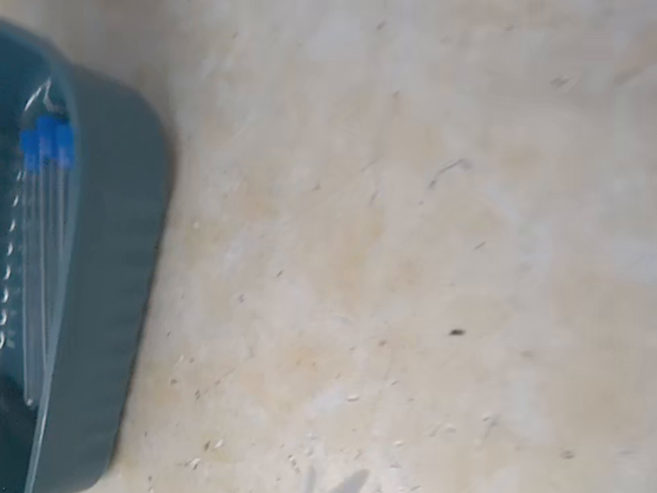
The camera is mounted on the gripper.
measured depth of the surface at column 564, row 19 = 24.5 cm
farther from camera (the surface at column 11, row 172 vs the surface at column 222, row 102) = The surface at column 11, row 172
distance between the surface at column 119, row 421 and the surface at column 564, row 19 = 27.7 cm
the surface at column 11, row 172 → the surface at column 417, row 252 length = 27.3 cm
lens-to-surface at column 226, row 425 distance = 32.4 cm
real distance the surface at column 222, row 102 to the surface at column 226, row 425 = 14.4 cm
